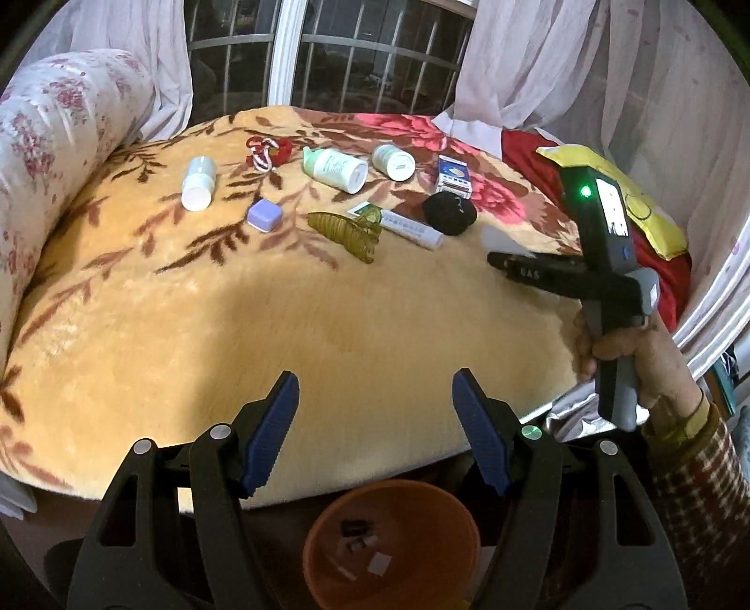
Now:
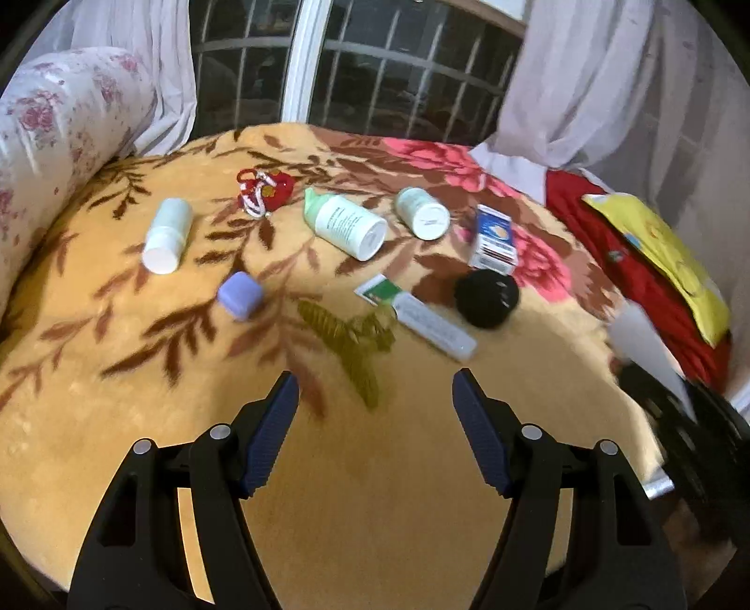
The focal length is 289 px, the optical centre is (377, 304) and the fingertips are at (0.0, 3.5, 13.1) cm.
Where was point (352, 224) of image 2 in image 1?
[342, 165]
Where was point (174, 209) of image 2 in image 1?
[204, 163]
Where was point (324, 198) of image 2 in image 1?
[318, 152]
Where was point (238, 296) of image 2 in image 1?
[265, 211]
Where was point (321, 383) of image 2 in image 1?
[332, 255]
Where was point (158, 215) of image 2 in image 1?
[190, 167]
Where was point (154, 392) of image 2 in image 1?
[206, 272]
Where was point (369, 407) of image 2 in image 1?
[368, 263]
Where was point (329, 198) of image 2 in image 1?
[322, 151]
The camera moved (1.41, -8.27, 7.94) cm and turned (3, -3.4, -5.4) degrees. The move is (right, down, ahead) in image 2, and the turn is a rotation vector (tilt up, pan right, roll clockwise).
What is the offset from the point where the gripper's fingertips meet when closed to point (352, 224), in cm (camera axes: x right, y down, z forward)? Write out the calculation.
Same point in image 1: (342, 165)
Lens distortion: too large to triangulate
Depth by eye ≈ 25.3 cm
Right of the camera ≈ -2.3 cm
Down from the camera ≈ -7.3 cm
Offset = (right, down, depth) − fingertips = (-2.3, -7.3, 25.3) − (0.0, 3.5, 13.1) = (-2.3, -10.8, 12.2) cm
Between the fingers? no
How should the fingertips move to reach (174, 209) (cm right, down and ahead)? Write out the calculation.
Same point in image 1: (204, 163)
Lens distortion: large, but it mostly cancels out here
Without the rotation = (204, 163) rotated by (-3, 3.4, 5.4) degrees = (243, 171)
Disparity in x = 243 − 174 = 69 px
Pixels from centre = 243 − 377 = -134 px
Depth = (focal length × move right − pixels from centre × move ahead) / disparity = (289 × 1.41 − (-134) × 7.94) / 69 = (407.49 − (-1063.96)) / 69 = 1471.45 / 69 = 21.3 cm
Right of the camera ≈ -19.3 cm
Down from the camera ≈ -9.0 cm
Offset = (right, down, depth) − fingertips = (-19.3, -9.0, 21.3) − (0.0, 3.5, 13.1) = (-19.3, -12.5, 8.2) cm
Between the fingers? no
